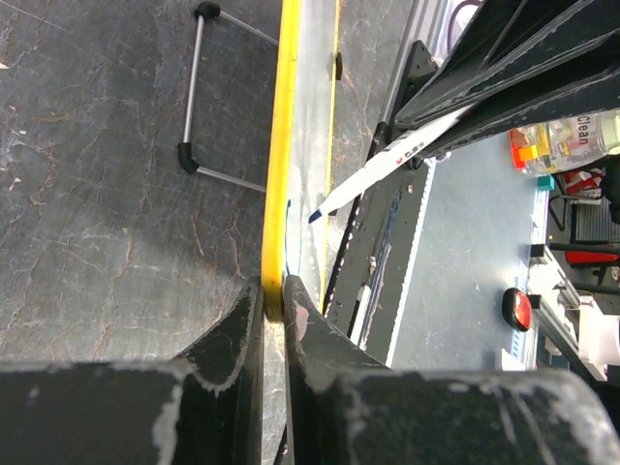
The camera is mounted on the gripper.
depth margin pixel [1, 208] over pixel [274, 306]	129 millimetres
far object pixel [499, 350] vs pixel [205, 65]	Pixel [499, 350]
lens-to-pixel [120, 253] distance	289 millimetres
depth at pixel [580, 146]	862 millimetres
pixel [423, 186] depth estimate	597 millimetres
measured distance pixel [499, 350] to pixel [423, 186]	332 millimetres
